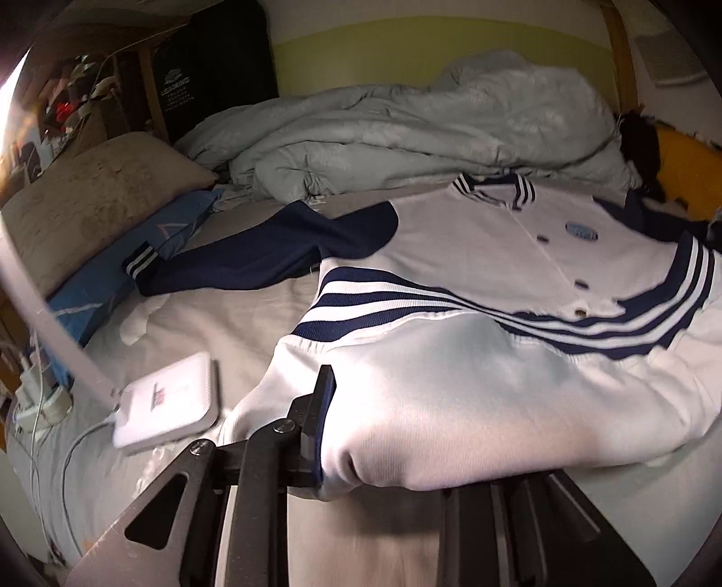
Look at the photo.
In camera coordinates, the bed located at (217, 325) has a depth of 11.5 inches.
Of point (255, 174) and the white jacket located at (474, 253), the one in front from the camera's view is the white jacket located at (474, 253).
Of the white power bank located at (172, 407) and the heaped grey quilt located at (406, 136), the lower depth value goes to the white power bank.
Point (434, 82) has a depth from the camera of 27.2 inches.
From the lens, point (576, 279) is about 9.5 inches away.
